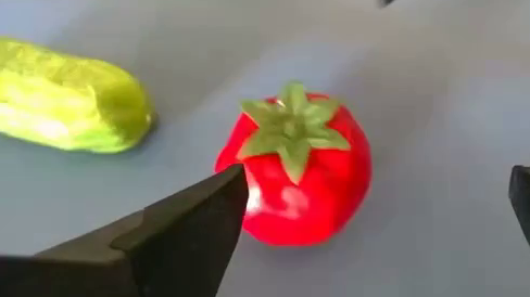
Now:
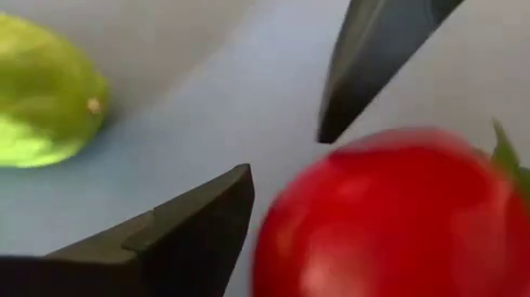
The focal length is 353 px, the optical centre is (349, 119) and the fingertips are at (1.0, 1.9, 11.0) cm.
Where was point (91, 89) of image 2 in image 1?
[148, 108]
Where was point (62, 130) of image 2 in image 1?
[129, 131]
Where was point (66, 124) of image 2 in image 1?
[133, 128]
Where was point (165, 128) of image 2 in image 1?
[190, 133]
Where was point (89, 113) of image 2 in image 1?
[145, 123]
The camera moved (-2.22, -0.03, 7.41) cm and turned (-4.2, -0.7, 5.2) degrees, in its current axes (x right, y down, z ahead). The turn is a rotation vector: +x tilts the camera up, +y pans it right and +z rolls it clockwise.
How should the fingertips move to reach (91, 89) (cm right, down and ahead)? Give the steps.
In image 1: (148, 108)
Lens distortion: small
Corrected for the turn = (148, 108) rotated by (4.2, 0.7, -5.2) degrees = (152, 100)
Shift in x = 152 - 91 = 61 px
Pixels from centre = 152 - 349 = -197 px
Depth = (focal length × move right - pixels from centre × move ahead) / shift = (353 × (-2.22) - (-197) × 7.41) / 61 = (-783.66 - (-1459.77)) / 61 = 676.11 / 61 = 11.1 cm
Right of the camera = (x - centre x) × depth / focal length = (91 - 349) × 11.1 / 353 = -8.1 cm
Down from the camera = (y - centre y) × depth / focal length = (89 - 119) × 11.1 / 353 = -0.9 cm
Offset = (right, down, depth) - fingertips = (-8.1, -0.9, 11.1) - (1.0, 1.9, 11.0) = (-9.1, -2.8, 0.1) cm
Between the fingers? no
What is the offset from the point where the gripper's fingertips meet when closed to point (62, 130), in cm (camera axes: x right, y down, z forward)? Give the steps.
In image 1: (129, 131)
Lens distortion: small
Corrected for the turn = (129, 131) rotated by (4.2, 0.7, -5.2) degrees = (136, 125)
Shift in x = 136 - 62 = 74 px
Pixels from centre = 136 - 349 = -213 px
Depth = (focal length × move right - pixels from centre × move ahead) / shift = (353 × (-2.22) - (-213) × 7.41) / 74 = (-783.66 - (-1578.33)) / 74 = 794.67 / 74 = 10.7 cm
Right of the camera = (x - centre x) × depth / focal length = (62 - 349) × 10.7 / 353 = -8.7 cm
Down from the camera = (y - centre y) × depth / focal length = (130 - 119) × 10.7 / 353 = 0.3 cm
Offset = (right, down, depth) - fingertips = (-8.7, 0.3, 10.7) - (1.0, 1.9, 11.0) = (-9.7, -1.6, -0.3) cm
Between the fingers? no
